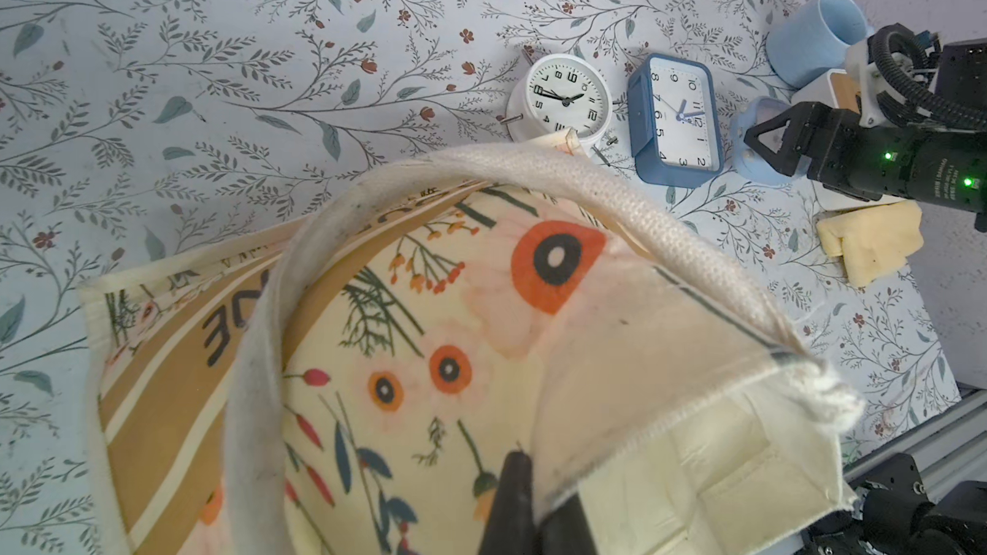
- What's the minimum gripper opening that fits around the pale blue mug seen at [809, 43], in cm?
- about 9.2 centimeters
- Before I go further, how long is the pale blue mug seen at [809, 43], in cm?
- about 14.6 centimeters
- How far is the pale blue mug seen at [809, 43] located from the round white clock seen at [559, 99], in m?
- about 0.390 meters
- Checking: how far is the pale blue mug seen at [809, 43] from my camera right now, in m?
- about 0.560 meters
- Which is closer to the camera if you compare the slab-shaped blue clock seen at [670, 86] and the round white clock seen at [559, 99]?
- the round white clock
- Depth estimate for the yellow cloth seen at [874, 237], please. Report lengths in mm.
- about 566 millimeters
